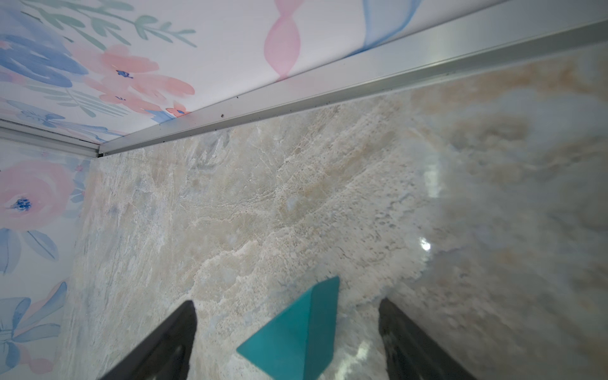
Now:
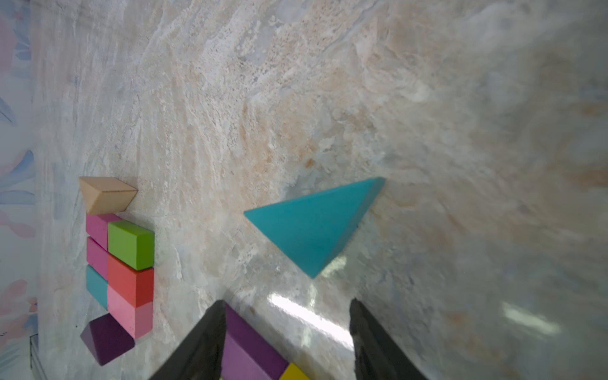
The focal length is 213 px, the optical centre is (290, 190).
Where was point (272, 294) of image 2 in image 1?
out of view
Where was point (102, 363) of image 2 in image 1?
out of view
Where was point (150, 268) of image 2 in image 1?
out of view
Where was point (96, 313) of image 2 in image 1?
out of view
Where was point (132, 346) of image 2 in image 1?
out of view
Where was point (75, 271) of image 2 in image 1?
out of view
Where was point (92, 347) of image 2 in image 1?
out of view
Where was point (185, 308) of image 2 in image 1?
out of view
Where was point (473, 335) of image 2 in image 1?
out of view
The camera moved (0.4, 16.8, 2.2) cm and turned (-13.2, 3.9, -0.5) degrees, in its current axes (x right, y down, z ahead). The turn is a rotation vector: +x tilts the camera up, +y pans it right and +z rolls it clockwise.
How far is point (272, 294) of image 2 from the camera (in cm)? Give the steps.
Match in image 1: out of view, so can't triangulate
Depth by eye ≈ 12.6 cm
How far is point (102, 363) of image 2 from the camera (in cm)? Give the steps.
Match in image 1: out of view, so can't triangulate
Depth by eye ≈ 20.1 cm
